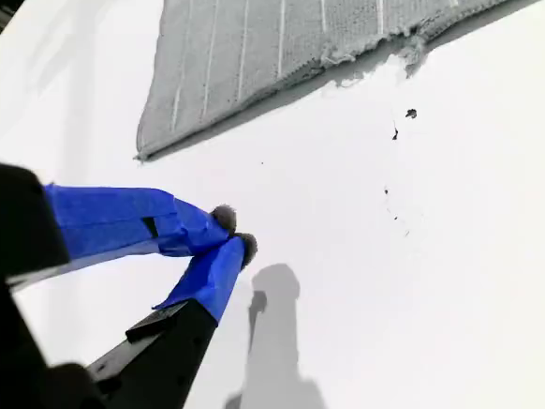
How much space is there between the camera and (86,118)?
318mm

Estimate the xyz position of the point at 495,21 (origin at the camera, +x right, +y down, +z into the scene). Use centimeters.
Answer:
(6.6, -5.4, 12.5)

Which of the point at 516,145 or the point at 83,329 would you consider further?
the point at 83,329

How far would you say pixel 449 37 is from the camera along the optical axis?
0.439 ft

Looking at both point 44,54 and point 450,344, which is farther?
point 44,54

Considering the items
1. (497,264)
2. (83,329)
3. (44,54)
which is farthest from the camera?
(44,54)

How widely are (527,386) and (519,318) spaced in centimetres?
1.5

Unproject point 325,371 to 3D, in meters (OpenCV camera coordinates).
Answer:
(0.016, 0.049, 0.127)

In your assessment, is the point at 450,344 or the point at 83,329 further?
the point at 83,329

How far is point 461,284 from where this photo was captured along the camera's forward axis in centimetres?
11.0

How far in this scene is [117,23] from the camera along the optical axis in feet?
1.099

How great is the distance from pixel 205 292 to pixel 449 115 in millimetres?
87

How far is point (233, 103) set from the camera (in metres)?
0.190

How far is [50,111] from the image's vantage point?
0.380 metres

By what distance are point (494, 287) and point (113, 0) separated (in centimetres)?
36.8

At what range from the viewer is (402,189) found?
128 mm

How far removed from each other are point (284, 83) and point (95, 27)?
10.58 inches

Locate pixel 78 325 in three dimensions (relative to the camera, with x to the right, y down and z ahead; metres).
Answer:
(-0.103, 0.064, 0.227)

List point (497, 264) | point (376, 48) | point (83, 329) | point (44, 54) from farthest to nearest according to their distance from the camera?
point (44, 54) > point (83, 329) > point (376, 48) > point (497, 264)

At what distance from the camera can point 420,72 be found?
0.137 metres

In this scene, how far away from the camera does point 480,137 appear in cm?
11.8

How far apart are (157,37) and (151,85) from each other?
0.043 metres

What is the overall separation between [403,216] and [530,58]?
55 mm
